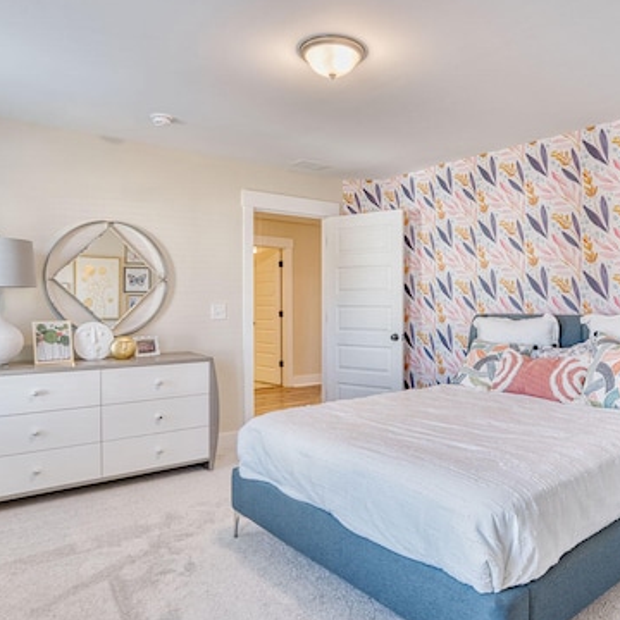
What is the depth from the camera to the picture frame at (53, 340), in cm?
341.2
